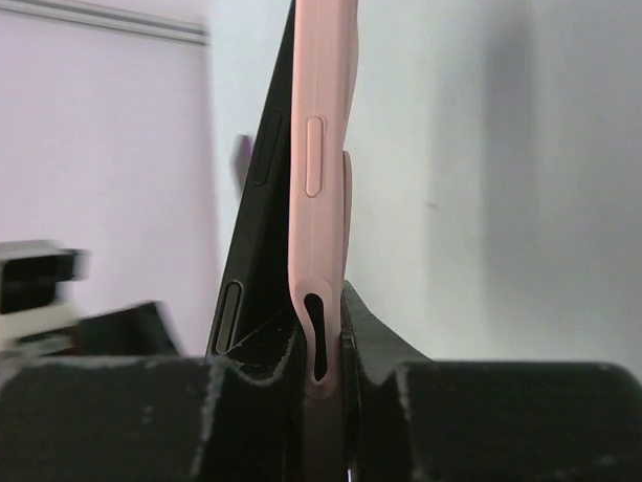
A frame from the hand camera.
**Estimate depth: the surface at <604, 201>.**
I'd say 161 millimeters.

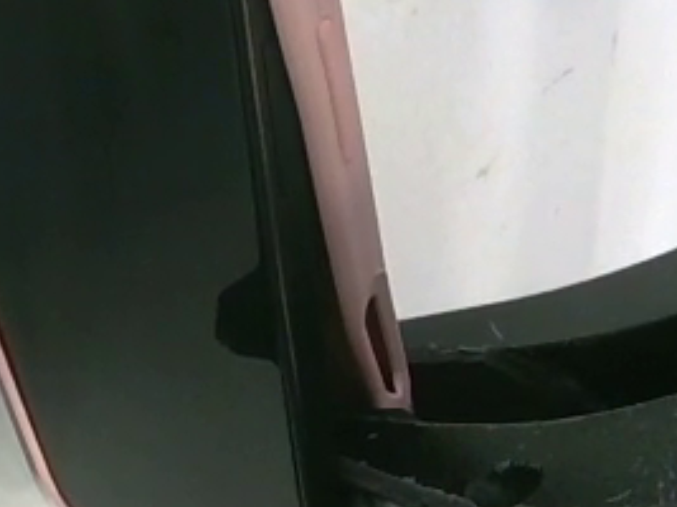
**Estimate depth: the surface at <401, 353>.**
I'd say 151 millimeters.

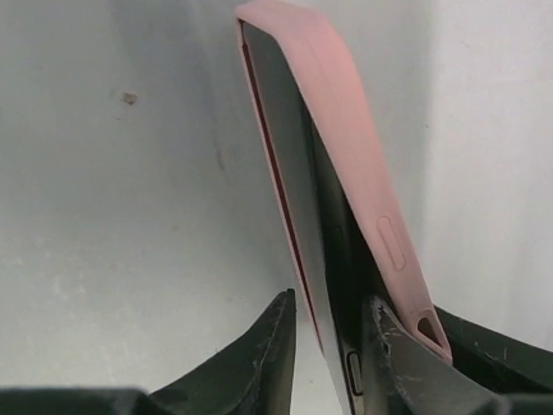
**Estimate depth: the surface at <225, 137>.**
I'd say 177 millimeters.

